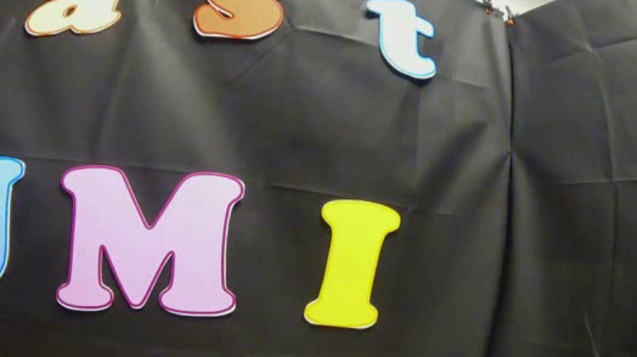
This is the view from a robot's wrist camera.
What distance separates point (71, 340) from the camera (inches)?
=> 24.0 in.
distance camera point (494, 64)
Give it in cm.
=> Point (494, 64) sits about 99.9 cm away.
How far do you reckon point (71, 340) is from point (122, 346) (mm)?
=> It comes to 115 mm.
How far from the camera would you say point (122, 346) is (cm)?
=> I'd say 64.2 cm.
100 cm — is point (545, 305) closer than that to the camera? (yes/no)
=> Yes.
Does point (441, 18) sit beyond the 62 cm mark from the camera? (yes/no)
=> Yes.
